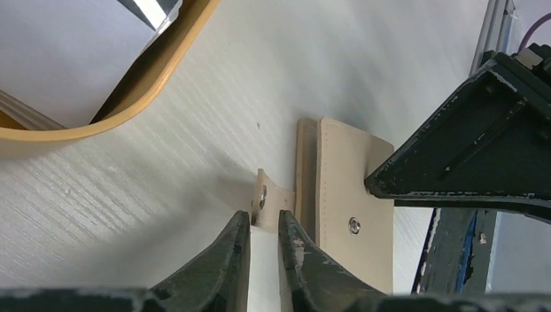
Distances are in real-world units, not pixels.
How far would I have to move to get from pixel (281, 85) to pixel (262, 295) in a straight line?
approximately 10.3 centimeters
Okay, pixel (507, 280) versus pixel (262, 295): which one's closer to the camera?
pixel (262, 295)
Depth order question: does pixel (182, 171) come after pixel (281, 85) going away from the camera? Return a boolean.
false
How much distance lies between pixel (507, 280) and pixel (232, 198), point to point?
approximately 38.1 centimeters
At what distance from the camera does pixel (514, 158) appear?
approximately 17.3 centimeters
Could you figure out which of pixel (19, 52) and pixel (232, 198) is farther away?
pixel (232, 198)
